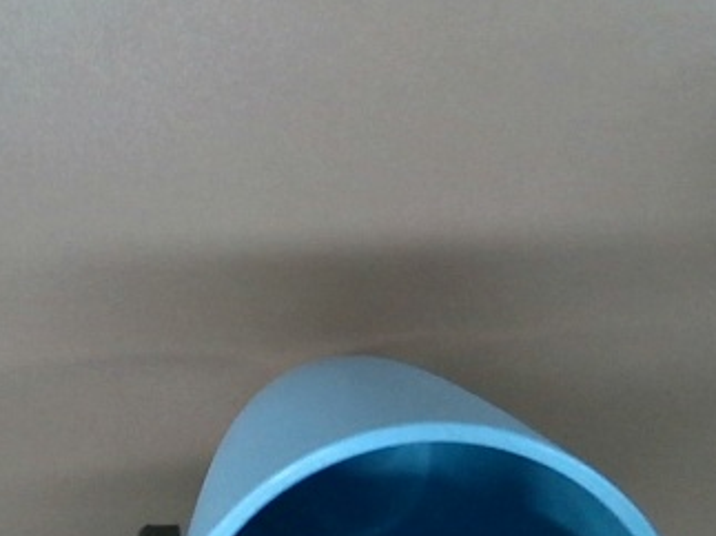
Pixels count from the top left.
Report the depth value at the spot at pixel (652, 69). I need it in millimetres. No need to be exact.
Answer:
267 mm.
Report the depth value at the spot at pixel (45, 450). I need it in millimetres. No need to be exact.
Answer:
257 mm.
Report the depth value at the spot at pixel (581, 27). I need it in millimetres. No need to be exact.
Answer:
261 mm.
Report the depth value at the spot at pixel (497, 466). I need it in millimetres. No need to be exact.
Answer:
219 mm.
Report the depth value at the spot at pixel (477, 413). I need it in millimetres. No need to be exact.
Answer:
154 mm.
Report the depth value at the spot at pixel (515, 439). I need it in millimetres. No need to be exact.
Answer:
138 mm.
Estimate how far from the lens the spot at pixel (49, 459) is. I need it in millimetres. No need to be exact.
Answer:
257 mm.
